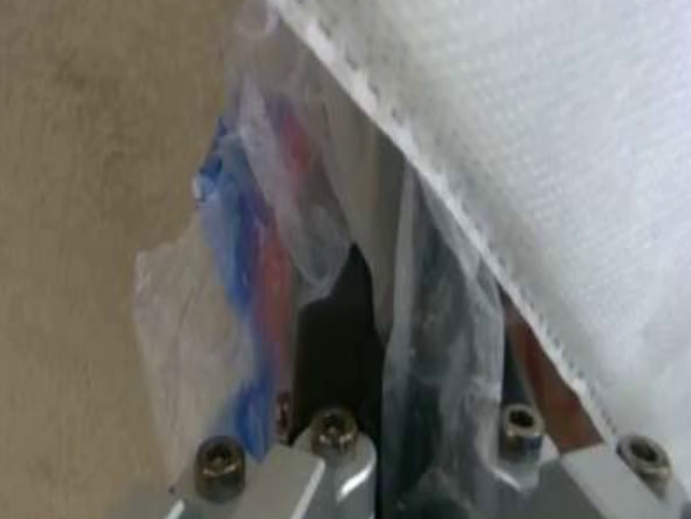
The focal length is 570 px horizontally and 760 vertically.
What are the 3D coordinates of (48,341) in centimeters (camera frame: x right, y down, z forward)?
(-21.2, 4.4, 40.2)

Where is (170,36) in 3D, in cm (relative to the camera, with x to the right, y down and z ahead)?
(-13.3, -12.7, 43.8)

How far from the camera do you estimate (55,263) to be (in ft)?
1.33

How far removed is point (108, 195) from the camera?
1.374ft

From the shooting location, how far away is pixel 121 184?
0.42 metres

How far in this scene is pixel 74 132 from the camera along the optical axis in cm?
41.5

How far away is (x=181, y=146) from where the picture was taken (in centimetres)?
43.5

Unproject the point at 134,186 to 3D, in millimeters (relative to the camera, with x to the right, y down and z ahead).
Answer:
(-157, -41, 424)

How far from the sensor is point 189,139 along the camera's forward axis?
43.7 cm

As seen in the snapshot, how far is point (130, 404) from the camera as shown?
41.3 cm

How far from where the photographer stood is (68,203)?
41.1 centimetres

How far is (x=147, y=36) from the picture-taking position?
0.43 meters
